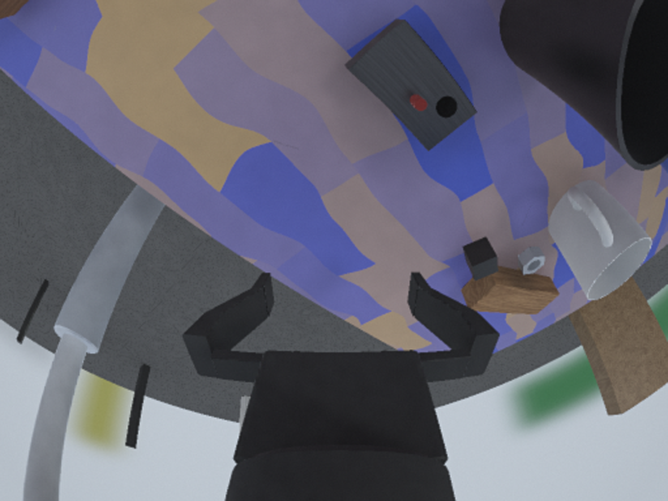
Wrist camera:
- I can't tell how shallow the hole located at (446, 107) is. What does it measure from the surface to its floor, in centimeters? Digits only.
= 1.5
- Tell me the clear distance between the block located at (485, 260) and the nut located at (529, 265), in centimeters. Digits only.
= 4.2
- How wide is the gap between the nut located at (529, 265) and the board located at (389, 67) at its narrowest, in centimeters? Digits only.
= 16.7
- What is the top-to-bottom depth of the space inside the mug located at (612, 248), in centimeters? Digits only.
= 6.7
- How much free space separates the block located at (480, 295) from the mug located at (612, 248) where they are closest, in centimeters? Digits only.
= 4.9
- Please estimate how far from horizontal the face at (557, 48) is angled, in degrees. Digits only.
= 82
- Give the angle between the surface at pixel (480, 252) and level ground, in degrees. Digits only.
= 90
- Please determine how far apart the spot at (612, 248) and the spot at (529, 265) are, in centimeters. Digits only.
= 10.7
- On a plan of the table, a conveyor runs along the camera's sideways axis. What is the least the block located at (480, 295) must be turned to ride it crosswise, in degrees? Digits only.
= 70
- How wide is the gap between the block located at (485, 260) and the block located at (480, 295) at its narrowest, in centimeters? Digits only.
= 1.3
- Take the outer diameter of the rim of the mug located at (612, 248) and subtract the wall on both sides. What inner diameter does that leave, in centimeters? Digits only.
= 7.5
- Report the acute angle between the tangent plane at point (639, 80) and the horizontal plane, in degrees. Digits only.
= 82
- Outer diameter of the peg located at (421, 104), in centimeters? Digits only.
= 0.6
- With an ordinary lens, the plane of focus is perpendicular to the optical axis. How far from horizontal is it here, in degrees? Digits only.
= 46
